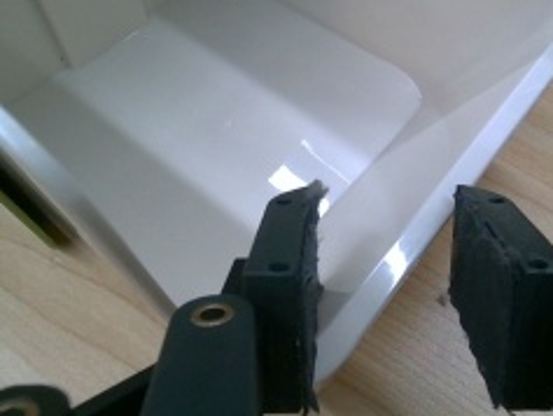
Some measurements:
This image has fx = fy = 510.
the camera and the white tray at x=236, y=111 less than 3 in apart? no
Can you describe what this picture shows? A black two-fingered gripper is positioned over the edge of an empty white plastic tray on a light wooden surface.
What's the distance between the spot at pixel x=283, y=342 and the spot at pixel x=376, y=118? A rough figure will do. around 5 in
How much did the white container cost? The photo can't show that.
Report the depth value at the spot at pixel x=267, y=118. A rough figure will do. around 7 in
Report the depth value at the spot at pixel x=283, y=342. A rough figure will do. around 3 in
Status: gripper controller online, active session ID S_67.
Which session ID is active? The active session ID is S_67.
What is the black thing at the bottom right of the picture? It is one of the gripper's fingers.
